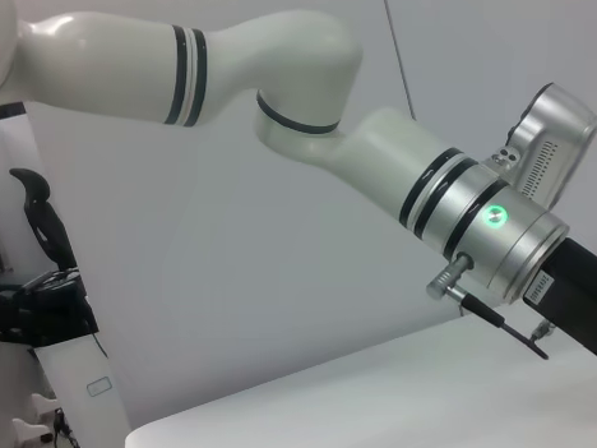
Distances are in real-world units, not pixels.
**how far away is pixel 278,160 from pixel 320,258**
approx. 0.12 meters

**For this photo, is pixel 278,160 or pixel 172,107 closer to the camera?**
pixel 172,107

**Can you tell how far pixel 436,368 is from the camera?**
approx. 0.75 meters

**Is pixel 320,258 located more distant from the camera compared to pixel 44,197?**
no

**Can you tell how far pixel 332,335 is from the camera?**
approx. 0.90 meters

**Find the real distance, not the image one, between pixel 172,107 and pixel 436,368.**
approx. 0.40 meters

**0.47 meters — is pixel 153,234 closer than that to the camera?**
no

**Please compute the straight-line distance between pixel 332,335 and pixel 153,234.**
approx. 0.23 meters

